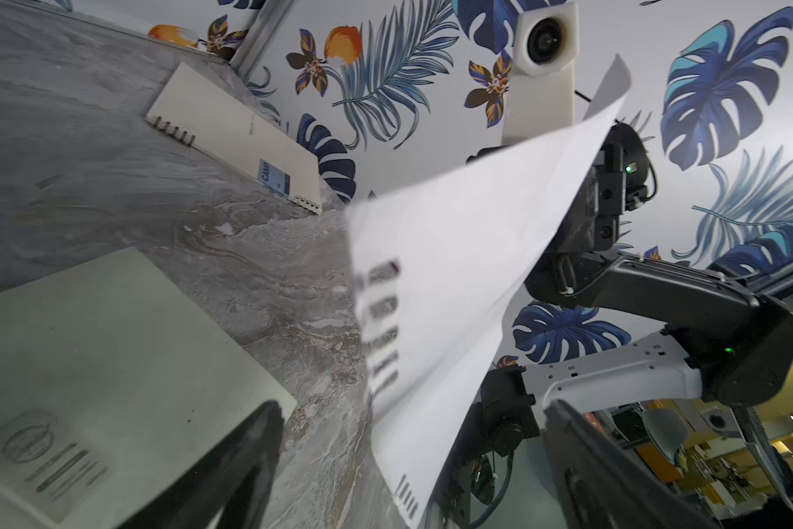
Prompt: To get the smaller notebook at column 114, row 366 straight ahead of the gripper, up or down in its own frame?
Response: down

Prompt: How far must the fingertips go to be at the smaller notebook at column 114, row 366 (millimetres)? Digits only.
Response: 270

